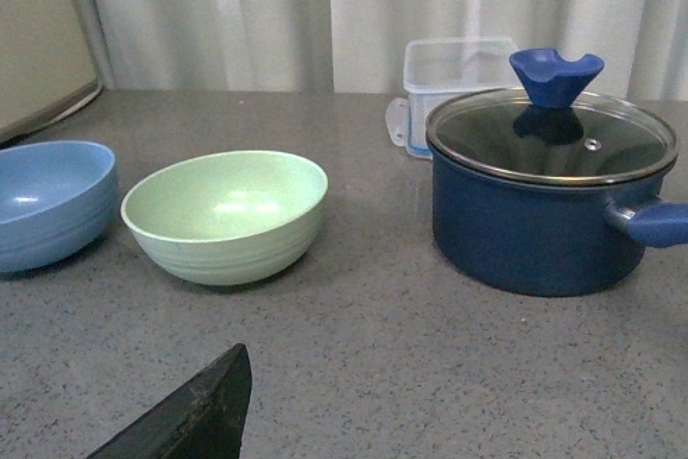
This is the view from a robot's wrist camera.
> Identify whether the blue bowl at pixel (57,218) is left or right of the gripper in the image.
Left
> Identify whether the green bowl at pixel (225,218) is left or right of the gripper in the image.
Left
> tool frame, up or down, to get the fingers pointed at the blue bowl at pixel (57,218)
Down
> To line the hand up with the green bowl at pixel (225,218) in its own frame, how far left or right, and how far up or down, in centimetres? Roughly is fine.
Left: 16 centimetres, then down: 13 centimetres
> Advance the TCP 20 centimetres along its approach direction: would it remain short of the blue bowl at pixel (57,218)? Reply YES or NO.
YES
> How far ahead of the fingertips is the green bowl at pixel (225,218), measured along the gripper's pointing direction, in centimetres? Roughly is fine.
30 centimetres
